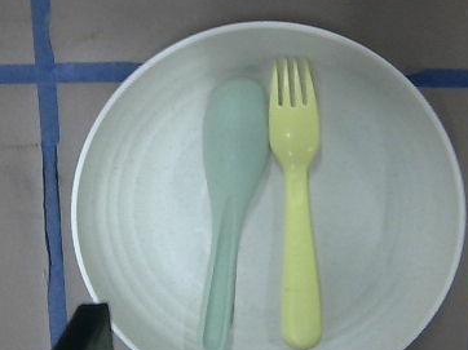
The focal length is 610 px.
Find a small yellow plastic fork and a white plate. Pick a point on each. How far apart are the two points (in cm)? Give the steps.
Small yellow plastic fork: at (294, 106), depth ~ 30.7 cm
White plate: at (388, 194), depth ~ 33.8 cm
Difference in the image plane ~ 7.2 cm
Depth difference = 33.8 - 30.7 = 3.1 cm
Straight-line distance = sqrt(difference in the image plane**2 + depth difference**2) = sqrt(7.2**2 + 3.1**2) = 7.8 cm
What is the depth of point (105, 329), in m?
0.136
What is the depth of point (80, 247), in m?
0.310
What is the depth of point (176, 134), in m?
0.324
